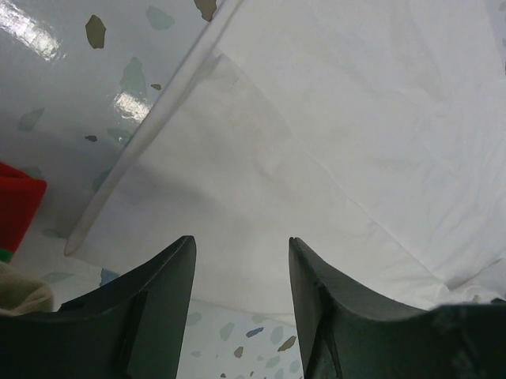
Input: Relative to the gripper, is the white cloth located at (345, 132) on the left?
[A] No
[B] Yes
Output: [A] No
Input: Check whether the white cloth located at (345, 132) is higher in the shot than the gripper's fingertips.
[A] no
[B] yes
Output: [B] yes
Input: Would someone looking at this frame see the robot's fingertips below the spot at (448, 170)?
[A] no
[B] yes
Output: [B] yes
